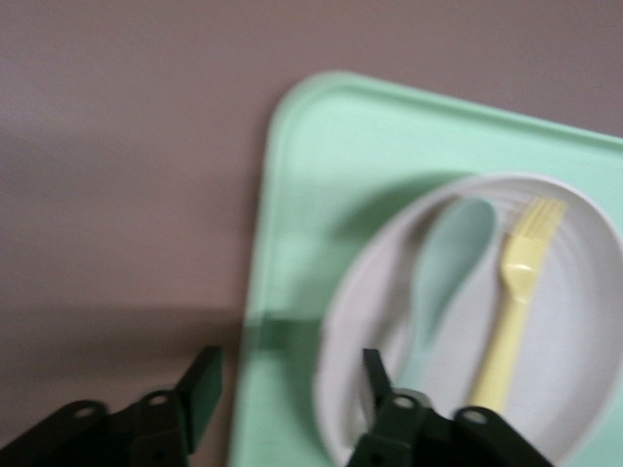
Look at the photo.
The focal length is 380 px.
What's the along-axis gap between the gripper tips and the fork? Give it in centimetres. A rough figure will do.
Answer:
5
